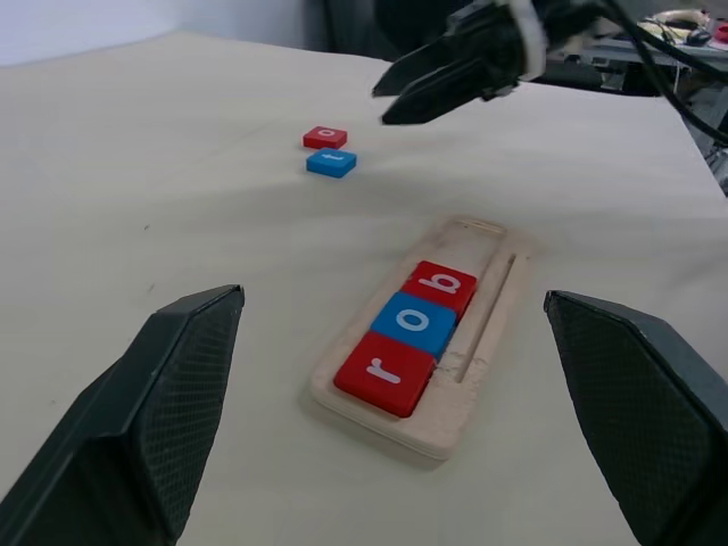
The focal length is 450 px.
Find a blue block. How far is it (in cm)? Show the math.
Position in the image: (423, 324)
Edges: (384, 308), (450, 336)
Size in the image = √((450 − 384)² + (336 − 308)²) = 72 px
Actual size ≈ 3.1 cm
Depth = focal length × actual size ÷ size in the image = 450 × 3.1 ÷ 72 = 19.4 cm
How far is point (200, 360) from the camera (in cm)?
7.5
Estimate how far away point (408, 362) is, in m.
0.17
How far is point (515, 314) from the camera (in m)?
0.22
